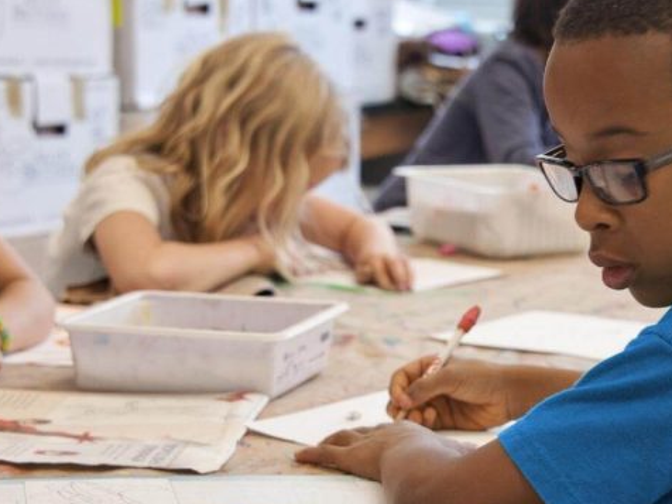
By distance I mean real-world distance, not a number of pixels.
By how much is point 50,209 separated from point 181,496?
74.0 inches

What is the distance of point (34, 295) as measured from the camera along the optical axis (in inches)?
61.2

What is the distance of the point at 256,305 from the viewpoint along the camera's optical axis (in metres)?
1.38

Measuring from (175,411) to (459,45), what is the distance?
3105mm

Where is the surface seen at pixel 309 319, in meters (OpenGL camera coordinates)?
(-0.02, -0.06, -1.33)

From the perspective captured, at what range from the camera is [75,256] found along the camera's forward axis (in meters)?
1.86

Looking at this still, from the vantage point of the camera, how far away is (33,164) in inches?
109

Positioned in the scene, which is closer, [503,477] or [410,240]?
[503,477]

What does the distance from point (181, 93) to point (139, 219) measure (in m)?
0.24

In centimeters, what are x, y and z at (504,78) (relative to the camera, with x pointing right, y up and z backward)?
(32, 33, -265)

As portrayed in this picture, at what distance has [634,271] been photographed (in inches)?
34.6

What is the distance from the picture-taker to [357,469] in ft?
3.42

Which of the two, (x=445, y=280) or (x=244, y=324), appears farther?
(x=445, y=280)

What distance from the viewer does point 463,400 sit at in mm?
1118

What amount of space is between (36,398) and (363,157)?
2807 mm

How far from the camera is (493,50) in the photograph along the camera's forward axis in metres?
2.75

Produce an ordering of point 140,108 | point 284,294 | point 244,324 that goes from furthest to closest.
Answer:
point 140,108 → point 284,294 → point 244,324

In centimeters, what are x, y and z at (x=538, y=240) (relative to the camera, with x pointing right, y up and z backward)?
(29, 2, -201)

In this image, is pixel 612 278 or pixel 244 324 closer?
pixel 612 278

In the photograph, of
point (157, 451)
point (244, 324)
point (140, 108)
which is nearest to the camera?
point (157, 451)

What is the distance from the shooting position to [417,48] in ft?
13.5

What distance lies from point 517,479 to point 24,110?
2.04 m

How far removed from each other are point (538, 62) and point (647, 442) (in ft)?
6.45
